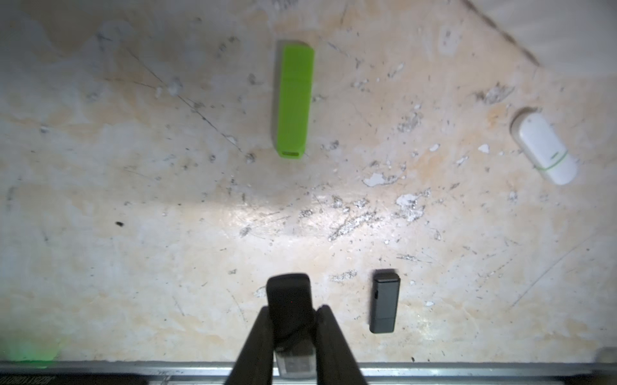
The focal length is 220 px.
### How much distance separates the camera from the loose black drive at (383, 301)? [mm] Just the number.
172

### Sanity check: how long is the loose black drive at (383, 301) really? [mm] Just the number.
55

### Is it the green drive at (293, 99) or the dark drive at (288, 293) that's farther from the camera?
green drive

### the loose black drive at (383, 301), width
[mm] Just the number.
21

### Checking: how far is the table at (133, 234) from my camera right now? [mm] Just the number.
156

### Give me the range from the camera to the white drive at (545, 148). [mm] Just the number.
140

